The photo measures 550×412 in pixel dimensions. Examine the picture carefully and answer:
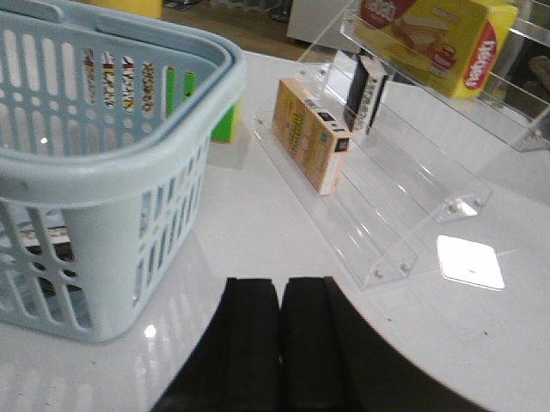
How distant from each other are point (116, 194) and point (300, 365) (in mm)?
145

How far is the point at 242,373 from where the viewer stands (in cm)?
7.7

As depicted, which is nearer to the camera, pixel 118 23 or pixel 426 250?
pixel 118 23

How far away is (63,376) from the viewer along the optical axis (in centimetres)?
30.2

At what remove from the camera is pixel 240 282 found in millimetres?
110

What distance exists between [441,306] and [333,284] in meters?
0.34

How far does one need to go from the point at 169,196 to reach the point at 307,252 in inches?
7.05

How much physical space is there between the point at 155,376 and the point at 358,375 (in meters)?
0.28

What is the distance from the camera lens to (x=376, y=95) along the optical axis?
468 mm

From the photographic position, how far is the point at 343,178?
1.799ft

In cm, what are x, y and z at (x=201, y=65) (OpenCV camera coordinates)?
(-5.9, -10.9, 35.5)

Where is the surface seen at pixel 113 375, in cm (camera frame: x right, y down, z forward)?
(-11.5, 12.9, 30.8)

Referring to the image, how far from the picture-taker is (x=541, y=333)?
397 millimetres

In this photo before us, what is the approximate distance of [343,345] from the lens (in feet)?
0.27

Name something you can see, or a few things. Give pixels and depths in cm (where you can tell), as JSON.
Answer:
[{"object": "tan box", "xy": [311, 133], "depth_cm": 50.3}, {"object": "tissue", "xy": [63, 250]}, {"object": "basket", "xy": [130, 154], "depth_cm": 20.1}, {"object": "nabati box", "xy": [447, 39], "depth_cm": 41.6}, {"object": "black pack", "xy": [367, 89], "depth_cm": 45.8}]

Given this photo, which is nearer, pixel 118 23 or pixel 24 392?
pixel 24 392

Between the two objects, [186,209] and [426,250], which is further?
[426,250]

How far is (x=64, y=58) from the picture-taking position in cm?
38.4
